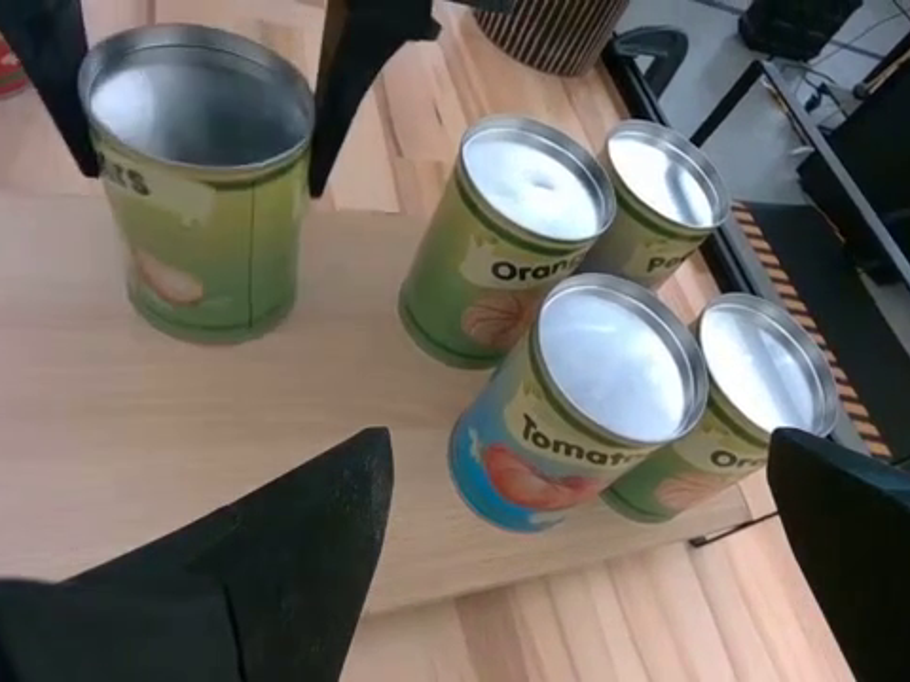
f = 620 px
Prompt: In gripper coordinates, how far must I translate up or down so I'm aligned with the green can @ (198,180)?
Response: up: 1.5 inches

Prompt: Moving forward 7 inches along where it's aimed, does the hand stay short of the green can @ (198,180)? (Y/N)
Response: N

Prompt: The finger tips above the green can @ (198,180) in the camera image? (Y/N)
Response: N

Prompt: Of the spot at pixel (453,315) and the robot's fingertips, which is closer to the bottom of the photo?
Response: the robot's fingertips

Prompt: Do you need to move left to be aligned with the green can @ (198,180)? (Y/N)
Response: Y

